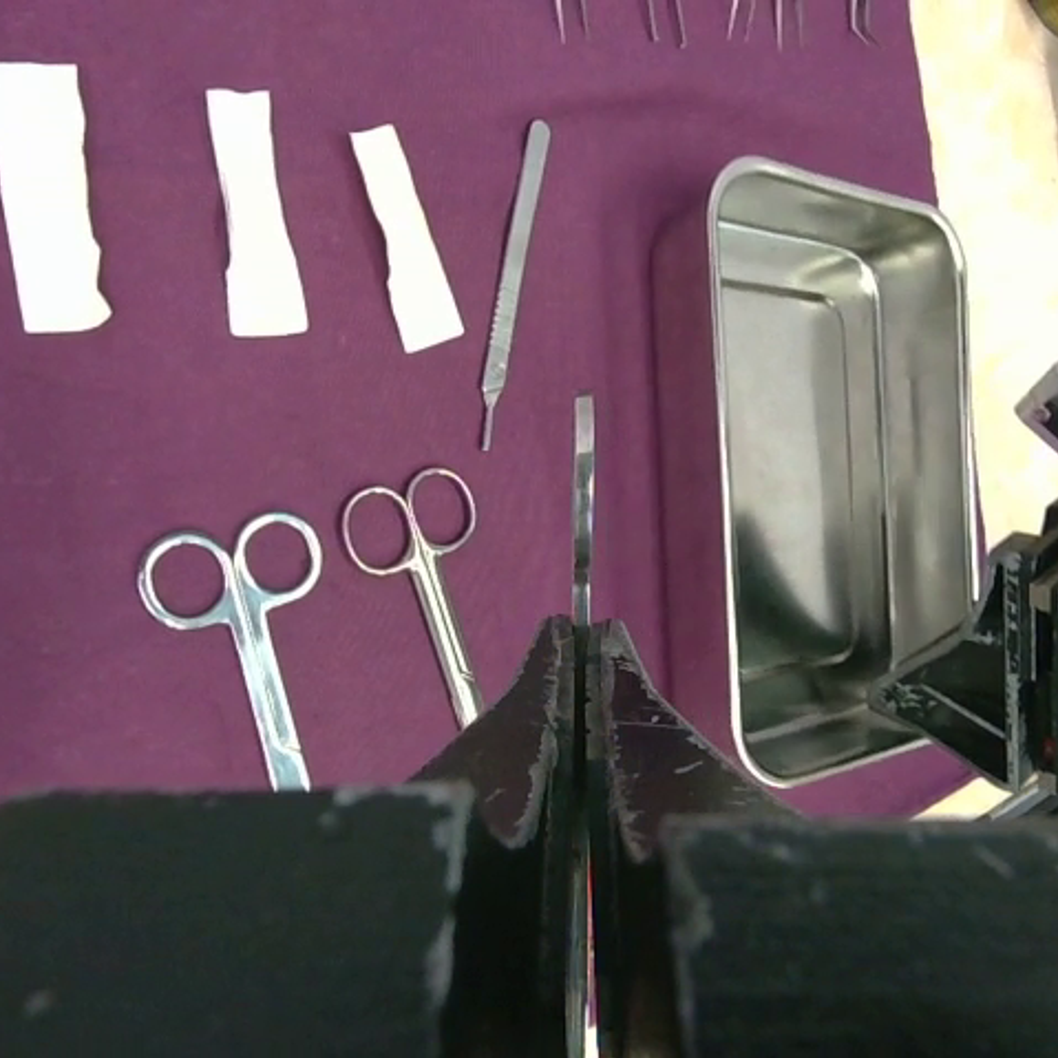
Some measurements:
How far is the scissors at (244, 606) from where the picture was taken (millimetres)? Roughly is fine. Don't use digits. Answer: Two hundred sixty millimetres
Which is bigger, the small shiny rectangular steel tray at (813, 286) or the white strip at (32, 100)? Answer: The small shiny rectangular steel tray
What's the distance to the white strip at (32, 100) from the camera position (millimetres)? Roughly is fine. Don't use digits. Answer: Two hundred twenty-nine millimetres
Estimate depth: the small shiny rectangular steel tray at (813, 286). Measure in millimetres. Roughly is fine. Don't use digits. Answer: Four hundred six millimetres
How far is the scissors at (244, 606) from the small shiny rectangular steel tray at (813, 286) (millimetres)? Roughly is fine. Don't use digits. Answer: Two hundred ninety-two millimetres
